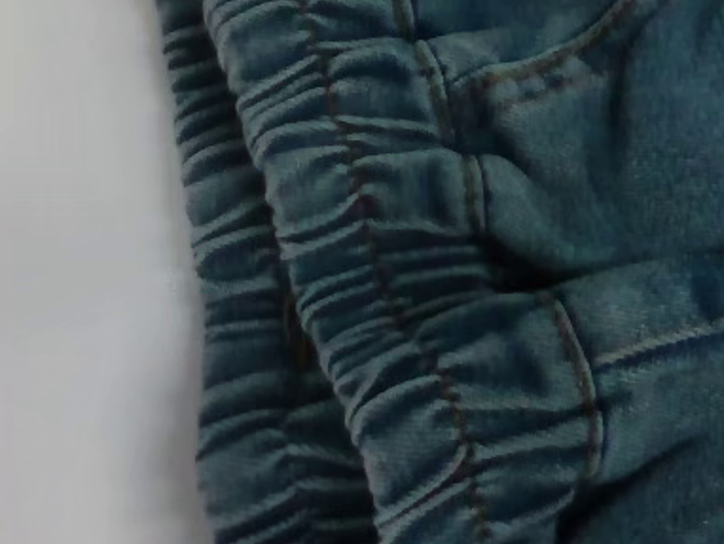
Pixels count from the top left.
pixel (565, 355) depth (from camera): 8.5 inches
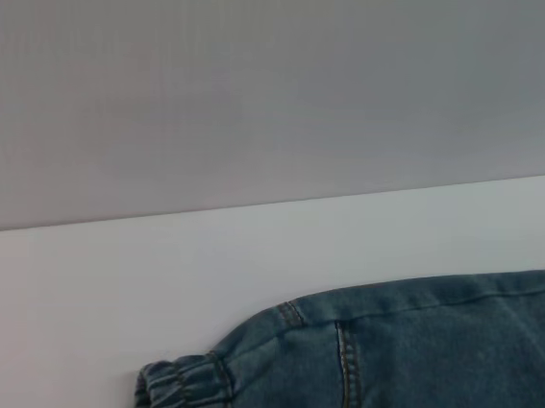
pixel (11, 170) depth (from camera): 14.1 inches
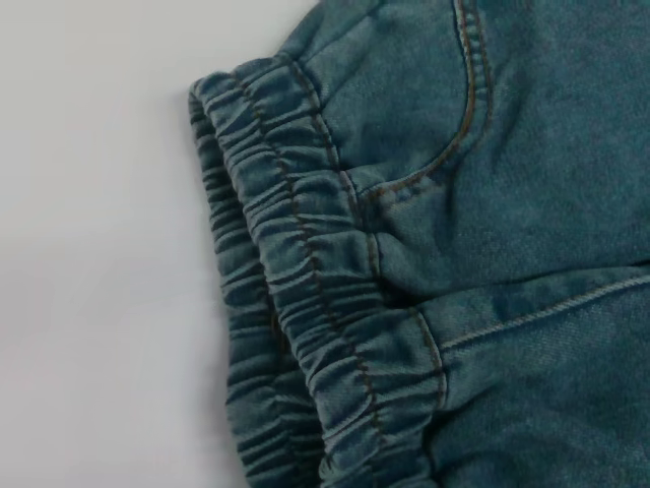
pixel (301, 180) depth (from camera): 9.5 inches
